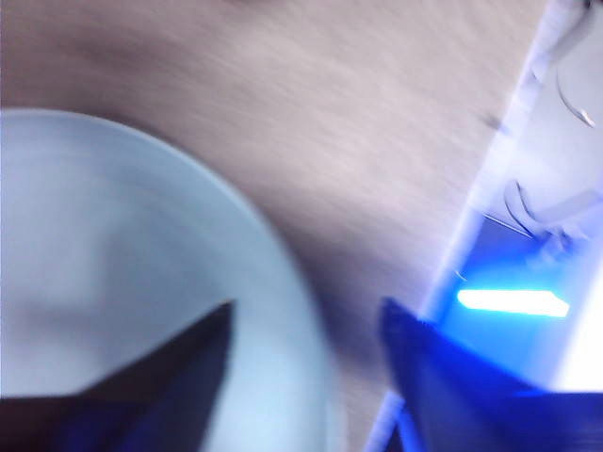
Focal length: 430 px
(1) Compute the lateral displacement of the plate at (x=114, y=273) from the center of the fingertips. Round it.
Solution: 0.07 metres left.
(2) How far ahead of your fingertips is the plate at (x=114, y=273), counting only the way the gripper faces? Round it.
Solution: Approximately 0.03 metres.
